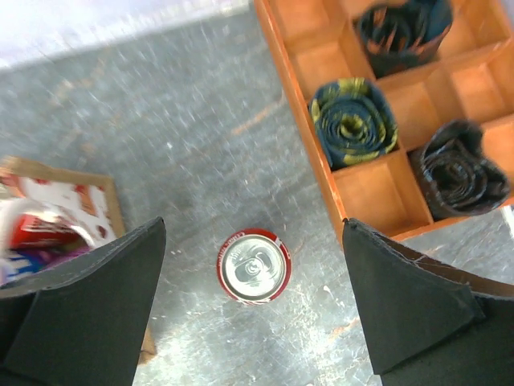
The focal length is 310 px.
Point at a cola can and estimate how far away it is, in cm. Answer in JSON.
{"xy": [254, 259], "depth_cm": 25.9}
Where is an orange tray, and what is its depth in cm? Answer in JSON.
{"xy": [311, 36], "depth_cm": 37.4}
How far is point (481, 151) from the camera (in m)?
0.319
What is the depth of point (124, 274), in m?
0.102
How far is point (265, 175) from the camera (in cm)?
38.5
